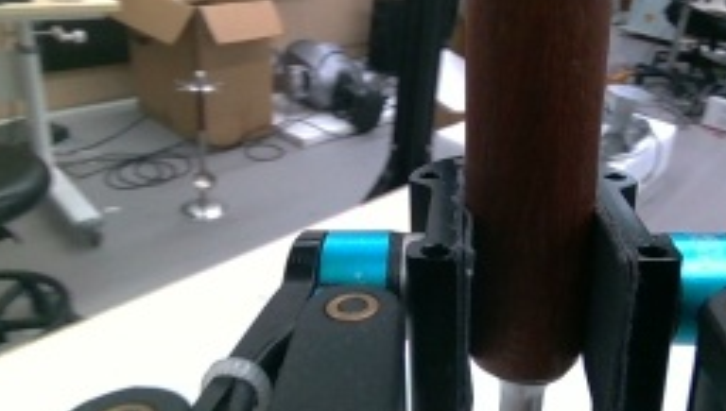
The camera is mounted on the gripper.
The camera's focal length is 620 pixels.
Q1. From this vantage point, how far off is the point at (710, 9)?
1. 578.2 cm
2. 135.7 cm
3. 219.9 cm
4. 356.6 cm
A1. 4

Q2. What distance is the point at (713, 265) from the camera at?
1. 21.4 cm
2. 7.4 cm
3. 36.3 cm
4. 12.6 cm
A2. 2

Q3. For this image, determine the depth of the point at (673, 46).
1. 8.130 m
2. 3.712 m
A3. 2

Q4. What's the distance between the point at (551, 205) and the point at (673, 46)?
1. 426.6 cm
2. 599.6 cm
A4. 1

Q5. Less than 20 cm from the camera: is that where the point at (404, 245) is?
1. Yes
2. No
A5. 1

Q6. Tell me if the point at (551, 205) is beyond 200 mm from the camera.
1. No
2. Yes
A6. 1

